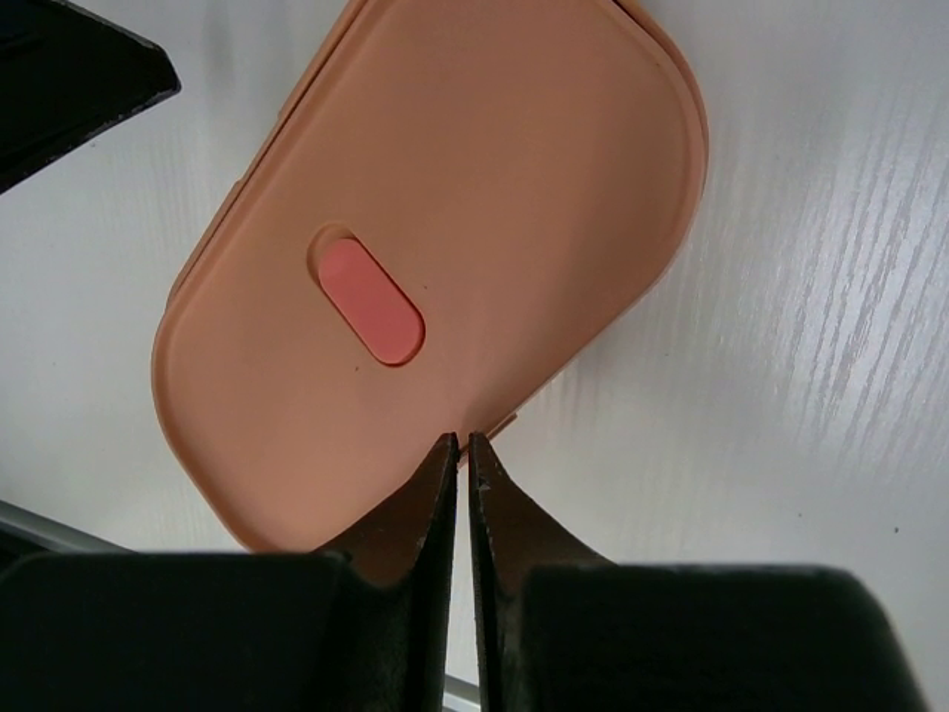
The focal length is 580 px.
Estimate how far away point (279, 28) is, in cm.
19.8
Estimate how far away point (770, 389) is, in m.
0.18
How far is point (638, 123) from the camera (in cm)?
12.2
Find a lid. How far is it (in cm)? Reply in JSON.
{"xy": [447, 195], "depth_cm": 14.6}
